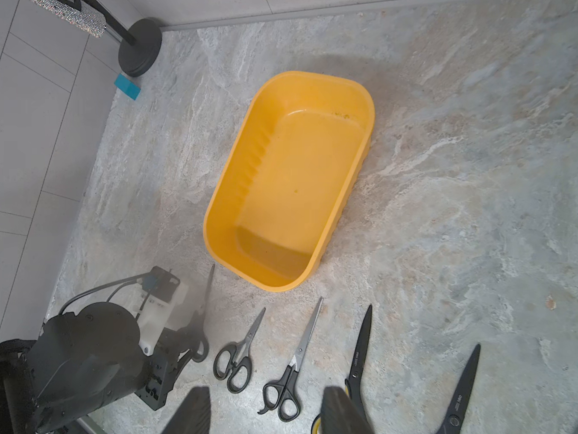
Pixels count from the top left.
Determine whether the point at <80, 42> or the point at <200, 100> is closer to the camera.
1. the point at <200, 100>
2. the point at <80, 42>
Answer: 1
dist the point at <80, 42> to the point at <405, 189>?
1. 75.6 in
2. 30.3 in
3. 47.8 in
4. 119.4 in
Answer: 2
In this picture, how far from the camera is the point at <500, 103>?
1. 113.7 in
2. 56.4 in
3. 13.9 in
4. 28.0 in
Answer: 3
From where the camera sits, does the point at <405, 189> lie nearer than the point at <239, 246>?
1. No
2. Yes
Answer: 2
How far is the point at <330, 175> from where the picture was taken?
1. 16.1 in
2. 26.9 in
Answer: 1
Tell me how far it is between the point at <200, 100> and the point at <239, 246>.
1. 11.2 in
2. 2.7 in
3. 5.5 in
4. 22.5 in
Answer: 1
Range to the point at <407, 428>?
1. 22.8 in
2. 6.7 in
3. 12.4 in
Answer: 3
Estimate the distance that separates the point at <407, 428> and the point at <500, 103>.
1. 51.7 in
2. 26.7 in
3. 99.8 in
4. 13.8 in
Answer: 4
